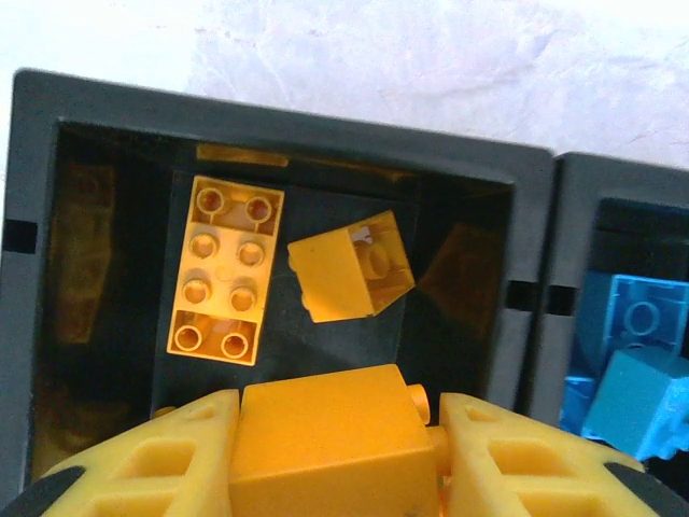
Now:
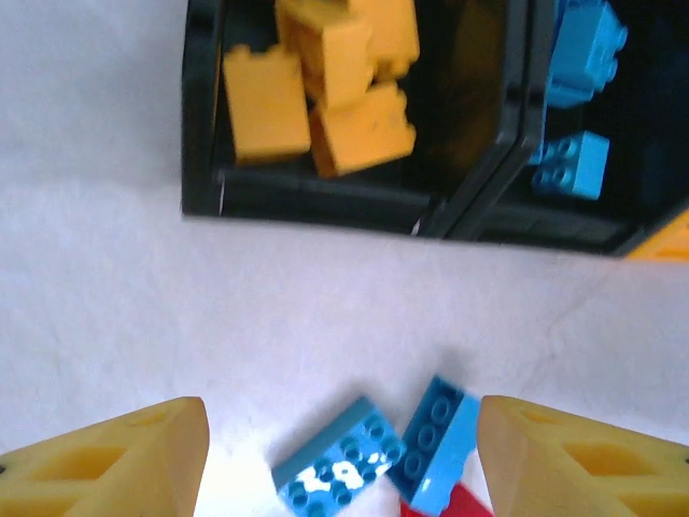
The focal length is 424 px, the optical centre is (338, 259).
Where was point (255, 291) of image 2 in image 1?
out of view
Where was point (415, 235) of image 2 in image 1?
out of view
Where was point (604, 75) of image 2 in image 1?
[675, 449]
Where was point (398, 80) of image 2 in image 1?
hidden
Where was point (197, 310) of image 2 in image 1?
out of view
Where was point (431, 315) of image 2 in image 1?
out of view
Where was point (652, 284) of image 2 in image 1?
out of view
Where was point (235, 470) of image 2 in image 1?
out of view
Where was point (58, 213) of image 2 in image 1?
out of view
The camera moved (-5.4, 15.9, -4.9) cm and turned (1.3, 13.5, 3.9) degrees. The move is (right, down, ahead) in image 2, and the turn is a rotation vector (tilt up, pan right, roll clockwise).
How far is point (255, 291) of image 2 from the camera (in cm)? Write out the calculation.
Match in image 1: out of view, so can't triangulate
Estimated depth ≈ 21.1 cm
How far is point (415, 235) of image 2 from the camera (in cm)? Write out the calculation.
Match in image 1: out of view, so can't triangulate
Estimated depth ≈ 20.2 cm
